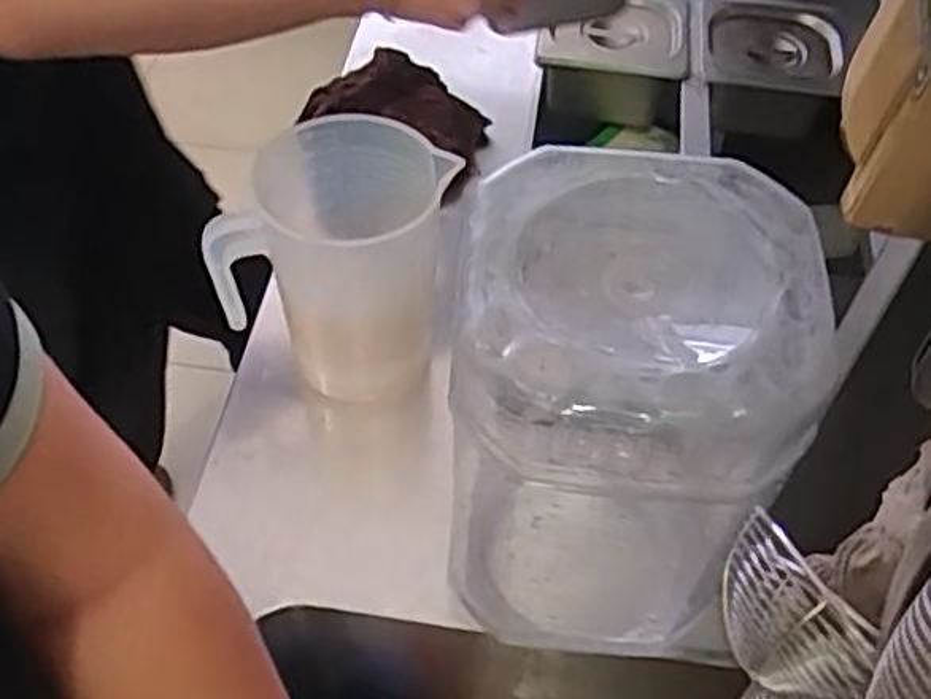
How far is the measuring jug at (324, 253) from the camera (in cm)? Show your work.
Edge pixels: (334, 114), (334, 400)
Physical span ≈ 21.7 cm
Span in pixels = 400 - 114 = 286 px
Focal length ≈ 940 px
Distance from the camera = focal length · physical span / span in pixels = 940 · 21.7 / 286 = 71.3 cm
